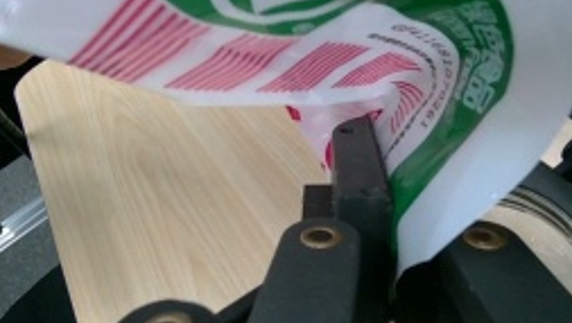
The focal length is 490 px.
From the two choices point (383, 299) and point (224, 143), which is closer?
point (383, 299)

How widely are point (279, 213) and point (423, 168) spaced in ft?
0.621

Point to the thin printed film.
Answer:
(328, 5)

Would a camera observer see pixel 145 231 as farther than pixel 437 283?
Yes

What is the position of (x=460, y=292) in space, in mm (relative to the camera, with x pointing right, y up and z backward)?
(24, -18, -67)

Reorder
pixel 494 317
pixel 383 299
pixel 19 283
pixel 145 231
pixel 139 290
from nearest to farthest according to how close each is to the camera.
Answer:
pixel 494 317 → pixel 383 299 → pixel 139 290 → pixel 145 231 → pixel 19 283

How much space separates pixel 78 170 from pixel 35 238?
43.31 inches

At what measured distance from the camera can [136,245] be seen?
29.2 cm

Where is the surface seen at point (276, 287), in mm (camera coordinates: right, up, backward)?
(-1, -16, -65)

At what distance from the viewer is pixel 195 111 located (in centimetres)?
34.2

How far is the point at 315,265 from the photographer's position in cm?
6.8

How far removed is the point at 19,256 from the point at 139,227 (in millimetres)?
1177

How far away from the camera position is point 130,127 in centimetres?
36.0

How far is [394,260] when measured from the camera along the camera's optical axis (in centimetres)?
8.2

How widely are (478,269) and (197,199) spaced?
0.239 m

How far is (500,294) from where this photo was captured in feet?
0.201

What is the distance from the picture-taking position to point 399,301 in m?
0.082

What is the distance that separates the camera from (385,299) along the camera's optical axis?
0.083 metres
